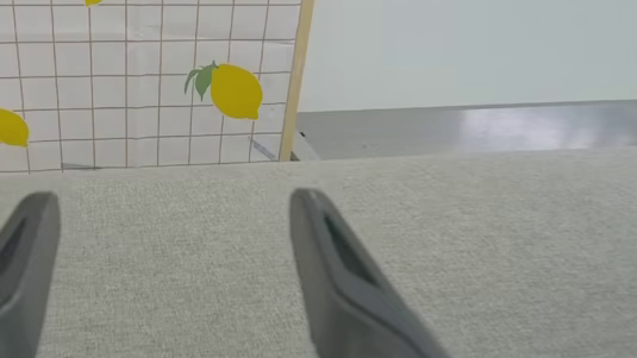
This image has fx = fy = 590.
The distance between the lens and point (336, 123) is 1197 mm.
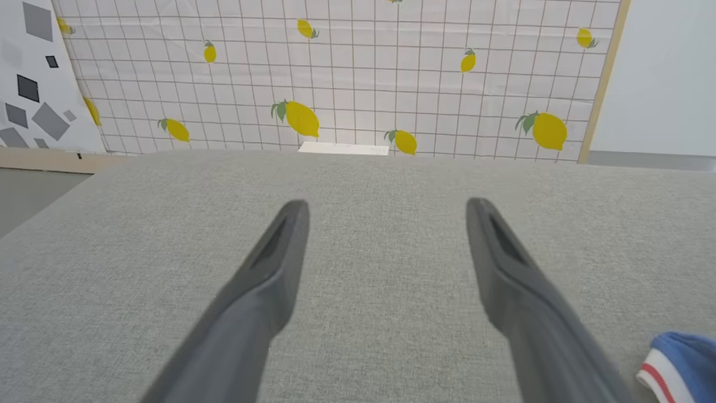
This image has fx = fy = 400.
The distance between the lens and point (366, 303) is 259 mm.
